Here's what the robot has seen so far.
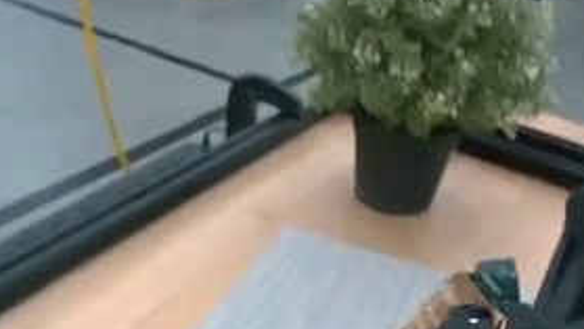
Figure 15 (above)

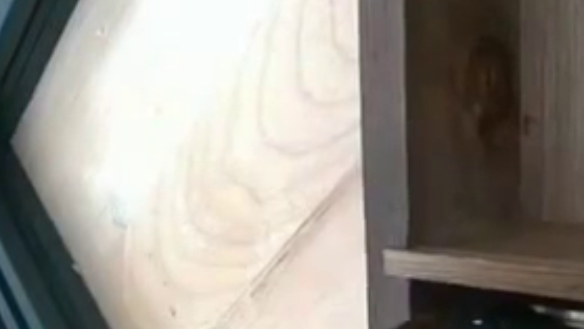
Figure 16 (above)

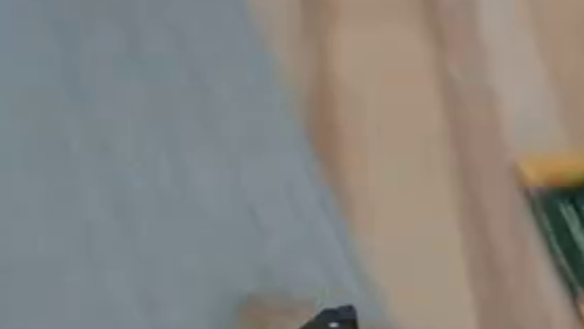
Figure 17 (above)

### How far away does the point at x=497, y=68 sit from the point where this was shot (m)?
0.25 meters.

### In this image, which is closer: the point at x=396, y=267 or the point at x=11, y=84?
The point at x=396, y=267.

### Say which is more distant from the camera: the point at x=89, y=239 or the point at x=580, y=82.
The point at x=580, y=82.

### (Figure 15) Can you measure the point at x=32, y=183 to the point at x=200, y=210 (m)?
1.75 meters.

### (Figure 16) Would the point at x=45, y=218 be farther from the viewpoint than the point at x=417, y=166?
Yes.

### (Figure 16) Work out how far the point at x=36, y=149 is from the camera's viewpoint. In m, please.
0.25 meters.

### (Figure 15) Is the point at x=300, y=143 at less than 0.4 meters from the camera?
No.

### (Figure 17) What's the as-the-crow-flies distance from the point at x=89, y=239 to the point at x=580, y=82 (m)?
0.18 meters.

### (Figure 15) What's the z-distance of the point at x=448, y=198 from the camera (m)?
0.57 meters.

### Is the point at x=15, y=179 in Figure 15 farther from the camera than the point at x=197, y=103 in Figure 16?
Yes.

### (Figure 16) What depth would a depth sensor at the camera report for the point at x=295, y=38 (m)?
0.17 meters.

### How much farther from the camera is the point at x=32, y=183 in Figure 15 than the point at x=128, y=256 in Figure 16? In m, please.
1.91 meters.

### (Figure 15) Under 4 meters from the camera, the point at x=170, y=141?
Yes.

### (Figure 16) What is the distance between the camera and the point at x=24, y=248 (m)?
0.24 meters.

